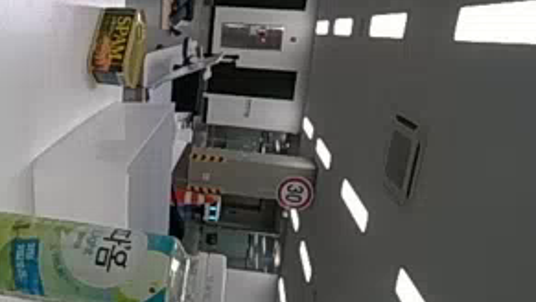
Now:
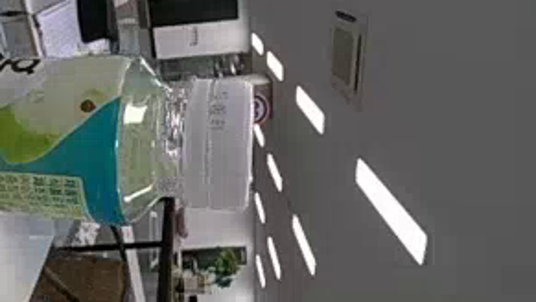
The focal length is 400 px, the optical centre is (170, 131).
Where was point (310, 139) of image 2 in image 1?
[350, 234]
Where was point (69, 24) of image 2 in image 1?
[165, 96]
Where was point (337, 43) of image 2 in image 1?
[395, 145]
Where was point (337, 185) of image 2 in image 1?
[373, 288]
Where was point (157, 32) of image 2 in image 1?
[212, 98]
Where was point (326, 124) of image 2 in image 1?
[370, 222]
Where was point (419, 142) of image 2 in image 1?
[470, 265]
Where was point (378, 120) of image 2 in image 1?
[427, 232]
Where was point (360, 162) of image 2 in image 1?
[402, 273]
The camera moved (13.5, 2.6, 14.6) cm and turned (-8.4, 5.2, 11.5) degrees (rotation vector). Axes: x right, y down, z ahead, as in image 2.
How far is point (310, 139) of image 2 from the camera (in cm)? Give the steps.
In image 1: (350, 234)
Lens distortion: small
Corrected for the turn = (350, 234) rotated by (8.4, -5.2, -11.5) degrees = (315, 139)
Parallax in x = 315 − 310 = 5 px, too small to triangulate
Estimated depth ≈ 555.9 cm
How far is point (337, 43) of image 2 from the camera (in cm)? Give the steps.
In image 1: (395, 145)
Lens distortion: small
Corrected for the turn = (395, 145) rotated by (8.4, -5.2, -11.5) degrees = (345, 47)
Parallax in x = 345 − 337 = 8 px, too small to triangulate
Estimated depth ≈ 429.0 cm
